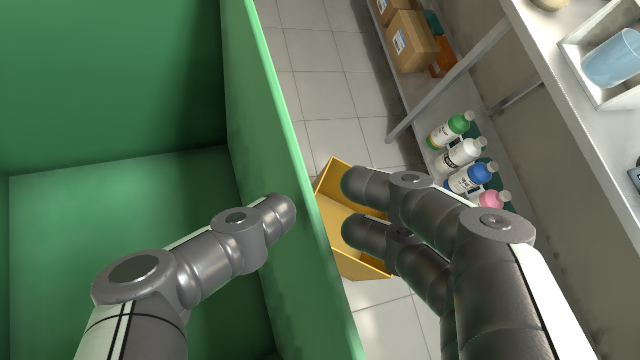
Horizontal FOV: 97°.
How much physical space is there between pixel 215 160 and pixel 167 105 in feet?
0.437

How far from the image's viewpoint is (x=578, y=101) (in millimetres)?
716

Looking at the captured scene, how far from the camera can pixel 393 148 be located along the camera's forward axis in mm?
1519

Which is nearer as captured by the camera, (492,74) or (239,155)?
(239,155)

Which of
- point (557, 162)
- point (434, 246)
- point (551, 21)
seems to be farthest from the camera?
point (557, 162)

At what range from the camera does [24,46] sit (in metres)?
0.232

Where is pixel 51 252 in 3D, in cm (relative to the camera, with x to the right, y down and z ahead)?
(-34.7, 9.4, 36.7)

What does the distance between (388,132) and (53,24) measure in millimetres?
1455

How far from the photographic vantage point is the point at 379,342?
3.774 ft

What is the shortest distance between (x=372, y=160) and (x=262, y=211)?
4.536 ft

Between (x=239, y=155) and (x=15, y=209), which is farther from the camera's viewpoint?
(x=15, y=209)

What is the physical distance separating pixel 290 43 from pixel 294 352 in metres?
1.627

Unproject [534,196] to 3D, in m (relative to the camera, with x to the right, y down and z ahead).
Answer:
(1.010, 0.078, 1.337)

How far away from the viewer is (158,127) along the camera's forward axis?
1.263 feet

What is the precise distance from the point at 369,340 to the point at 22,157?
118.3 cm

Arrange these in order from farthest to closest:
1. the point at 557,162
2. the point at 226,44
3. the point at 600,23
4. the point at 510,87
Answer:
the point at 510,87 → the point at 557,162 → the point at 600,23 → the point at 226,44

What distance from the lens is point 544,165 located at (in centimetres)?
127.9

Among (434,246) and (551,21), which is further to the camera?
(551,21)

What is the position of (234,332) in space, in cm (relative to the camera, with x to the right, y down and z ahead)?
(-11.7, 20.9, 38.9)

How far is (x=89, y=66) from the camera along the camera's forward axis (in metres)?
0.267

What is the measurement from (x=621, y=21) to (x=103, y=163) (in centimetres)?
121.1

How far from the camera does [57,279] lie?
35.9cm

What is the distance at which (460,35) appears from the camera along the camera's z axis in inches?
63.63
